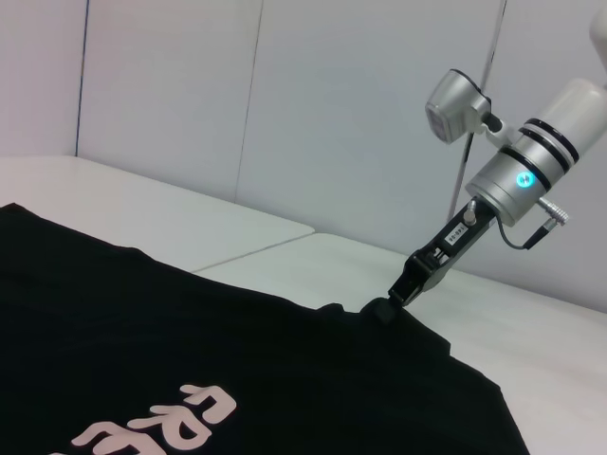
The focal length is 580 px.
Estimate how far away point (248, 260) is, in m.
0.726
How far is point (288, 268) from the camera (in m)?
0.720
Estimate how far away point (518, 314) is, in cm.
70.4
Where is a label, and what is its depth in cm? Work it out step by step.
Pixel: (460, 229)
Opposite edges: (447, 242), (464, 225)
Size in pixels = √((464 − 447)² + (242 − 225)²) = 24 px
Real size ≈ 2.1 cm
Depth = focal length × real size ÷ size in pixels = 580 × 2.1 ÷ 24 = 50.8 cm
